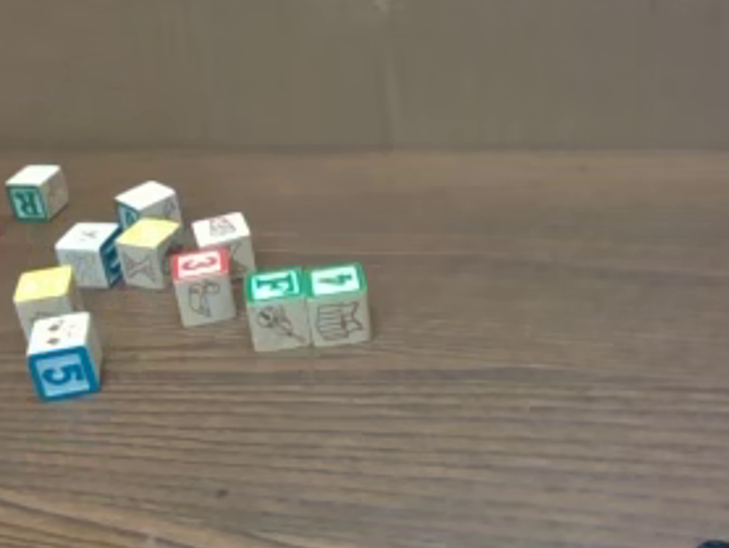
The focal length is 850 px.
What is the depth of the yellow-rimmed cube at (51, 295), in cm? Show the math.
Actual span ≈ 3.4 cm
Edge pixels: (15, 306), (76, 289)
Span in the image = √((76 - 15)² + (306 - 289)²) = 63 px
Depth = focal length × actual span / span in the image = 850 × 3.4 / 63 = 45.9 cm
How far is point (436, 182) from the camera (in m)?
0.58
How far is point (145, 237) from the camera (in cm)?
50.3
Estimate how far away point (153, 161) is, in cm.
69.3
